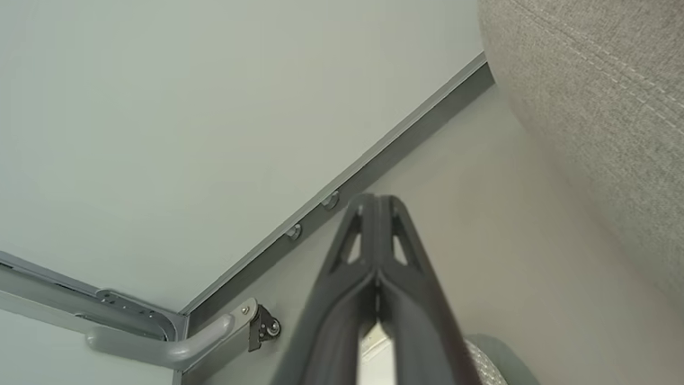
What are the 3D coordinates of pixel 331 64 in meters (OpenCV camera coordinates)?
(-0.015, -0.187, 0.636)

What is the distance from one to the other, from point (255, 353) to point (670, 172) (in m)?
0.766

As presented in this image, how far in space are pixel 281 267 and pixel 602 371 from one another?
0.599m

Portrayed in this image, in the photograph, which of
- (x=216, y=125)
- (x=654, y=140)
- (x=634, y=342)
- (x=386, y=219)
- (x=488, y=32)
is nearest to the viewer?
(x=386, y=219)

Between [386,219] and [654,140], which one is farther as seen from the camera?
[654,140]

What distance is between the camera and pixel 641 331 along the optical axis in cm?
41.5

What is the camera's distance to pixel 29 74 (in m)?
0.572

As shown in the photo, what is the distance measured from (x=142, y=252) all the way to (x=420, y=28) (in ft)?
2.006

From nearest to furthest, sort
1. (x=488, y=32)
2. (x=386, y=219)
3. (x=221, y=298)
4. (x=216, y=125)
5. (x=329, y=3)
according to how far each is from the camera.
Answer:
1. (x=386, y=219)
2. (x=488, y=32)
3. (x=329, y=3)
4. (x=216, y=125)
5. (x=221, y=298)

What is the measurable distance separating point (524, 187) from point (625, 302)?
0.194m

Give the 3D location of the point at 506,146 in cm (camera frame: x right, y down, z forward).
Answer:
(24.5, -6.8, 63.9)

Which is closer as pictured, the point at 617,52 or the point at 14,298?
the point at 617,52

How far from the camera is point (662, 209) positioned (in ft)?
0.624

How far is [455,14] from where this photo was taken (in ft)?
2.027

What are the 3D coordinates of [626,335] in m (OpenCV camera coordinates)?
(0.280, 0.141, 0.423)

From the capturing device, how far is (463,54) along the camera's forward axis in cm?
66.1

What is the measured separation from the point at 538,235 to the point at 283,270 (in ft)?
1.667

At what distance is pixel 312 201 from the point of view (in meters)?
0.799

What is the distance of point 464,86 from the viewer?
771 millimetres

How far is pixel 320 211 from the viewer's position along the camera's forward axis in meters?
0.894

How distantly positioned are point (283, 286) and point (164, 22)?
509 millimetres

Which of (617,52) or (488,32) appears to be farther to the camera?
(488,32)

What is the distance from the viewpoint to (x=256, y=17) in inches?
22.73
